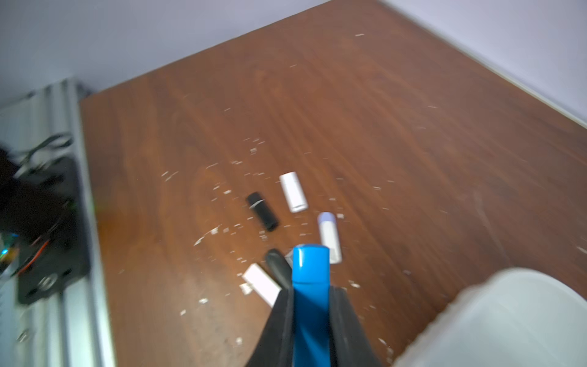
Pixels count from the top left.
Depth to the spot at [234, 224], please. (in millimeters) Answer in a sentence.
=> From where the picture was taken, the spot at [234, 224] is about 281 millimetres away.
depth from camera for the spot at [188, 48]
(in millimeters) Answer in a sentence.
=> The camera sees the spot at [188, 48] at a depth of 485 millimetres.
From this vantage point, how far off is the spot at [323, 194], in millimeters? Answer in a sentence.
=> From the viewpoint of this photo, the spot at [323, 194] is 299 millimetres away.
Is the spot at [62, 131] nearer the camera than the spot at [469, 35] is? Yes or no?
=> Yes.
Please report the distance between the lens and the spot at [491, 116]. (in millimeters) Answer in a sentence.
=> The estimated depth of the spot at [491, 116] from the camera is 356 millimetres.
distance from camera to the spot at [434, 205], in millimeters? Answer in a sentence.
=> Along the camera's viewing axis, the spot at [434, 205] is 285 millimetres out.
